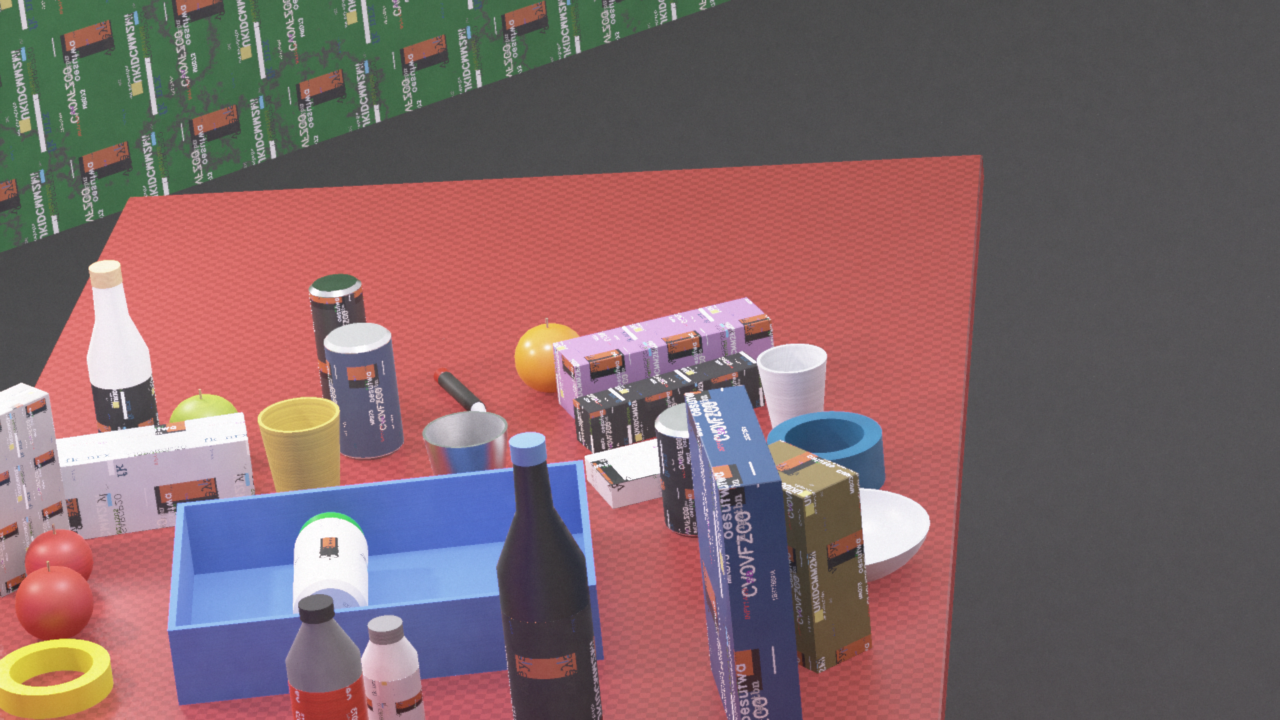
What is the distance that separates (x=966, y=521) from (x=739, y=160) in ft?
4.341

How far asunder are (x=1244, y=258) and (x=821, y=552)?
2669 millimetres

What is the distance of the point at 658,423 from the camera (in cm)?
438.1

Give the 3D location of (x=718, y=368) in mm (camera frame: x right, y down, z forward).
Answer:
(77, 8, 4637)

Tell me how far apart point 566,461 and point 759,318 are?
25.9cm

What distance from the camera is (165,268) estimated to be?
16.805 ft

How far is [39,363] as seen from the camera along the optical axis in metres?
6.707

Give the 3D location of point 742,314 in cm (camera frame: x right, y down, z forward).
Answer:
(10.2, -4.5, 470.0)

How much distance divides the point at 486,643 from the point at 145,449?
492 millimetres

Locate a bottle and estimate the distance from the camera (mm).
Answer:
(118, 358), 4543 mm

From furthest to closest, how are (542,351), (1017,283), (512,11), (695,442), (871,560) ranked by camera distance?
(512,11), (1017,283), (542,351), (871,560), (695,442)

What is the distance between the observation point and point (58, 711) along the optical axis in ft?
13.744

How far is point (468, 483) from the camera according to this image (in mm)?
4399

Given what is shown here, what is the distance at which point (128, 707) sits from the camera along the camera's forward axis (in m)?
4.196

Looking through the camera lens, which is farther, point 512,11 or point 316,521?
point 512,11

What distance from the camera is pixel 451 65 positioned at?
751.5cm

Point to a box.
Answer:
[743,558]

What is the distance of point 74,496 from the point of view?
4499 millimetres

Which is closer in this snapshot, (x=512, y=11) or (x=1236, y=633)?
(x=1236, y=633)
